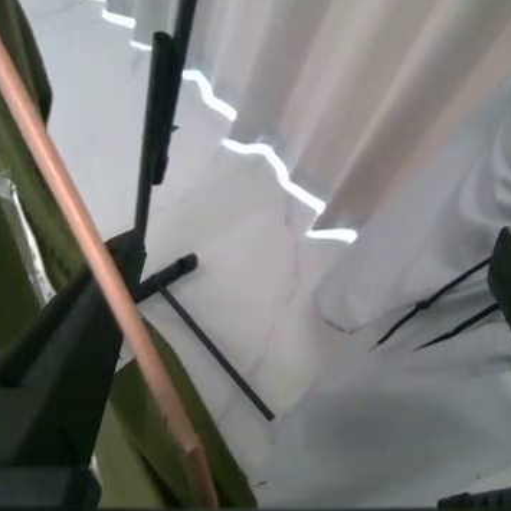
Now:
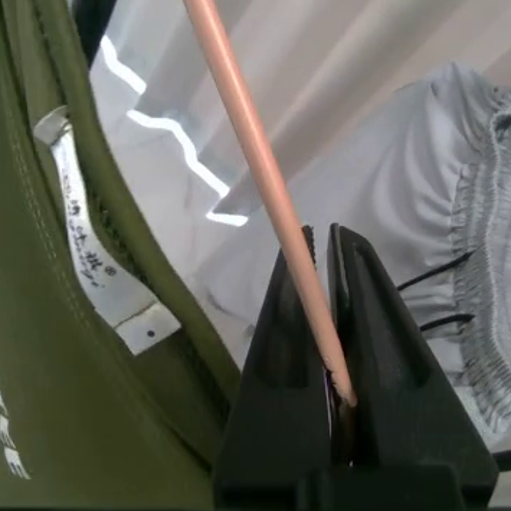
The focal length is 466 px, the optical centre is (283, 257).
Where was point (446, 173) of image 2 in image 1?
out of view
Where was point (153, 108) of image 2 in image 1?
[245, 134]
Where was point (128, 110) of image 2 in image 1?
[223, 139]
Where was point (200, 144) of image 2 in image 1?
[291, 164]
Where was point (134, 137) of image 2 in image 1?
[233, 164]
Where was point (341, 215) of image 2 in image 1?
[423, 213]
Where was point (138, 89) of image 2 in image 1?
[231, 118]
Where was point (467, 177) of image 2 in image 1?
out of view
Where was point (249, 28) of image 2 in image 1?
[328, 42]
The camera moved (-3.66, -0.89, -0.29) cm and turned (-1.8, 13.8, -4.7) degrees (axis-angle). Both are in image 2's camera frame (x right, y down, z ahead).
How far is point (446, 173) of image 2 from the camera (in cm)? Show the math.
Match in image 1: out of view, so can't triangulate
Depth by eye ≈ 42.0 cm
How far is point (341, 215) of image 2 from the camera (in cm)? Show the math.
Match in image 1: (423, 213)
Lens distortion: small
Without the rotation = (423, 213) rotated by (1.8, -13.8, 4.7) degrees = (311, 207)
Disparity in x = 311 - 341 = -30 px
Pixels from centre = 311 - 283 = 28 px
Depth = (focal length × move right - pixels from centre × move ahead) / disparity = (466 × (-3.66) - 28 × (-0.29)) / (-30) = (-1705.56 - (-8.12)) / (-30) = -1697.44 / (-30) = 56.6 cm
